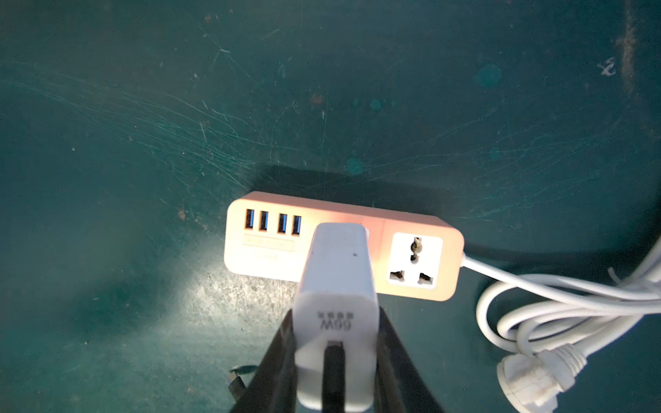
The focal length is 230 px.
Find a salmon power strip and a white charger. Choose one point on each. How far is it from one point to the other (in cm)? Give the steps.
Salmon power strip: pixel (272, 246), depth ≈ 15.7 cm
White charger: pixel (336, 286), depth ≈ 7.5 cm
Offset in the image plane ≈ 4.2 cm
Depth offset = 15.7 - 7.5 = 8.2 cm
Straight-line distance = sqrt(offset in the image plane^2 + depth offset^2) = sqrt(4.2^2 + 8.2^2) = 9.2 cm
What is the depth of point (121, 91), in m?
0.175
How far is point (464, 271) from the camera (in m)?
0.189
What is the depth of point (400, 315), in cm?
19.3
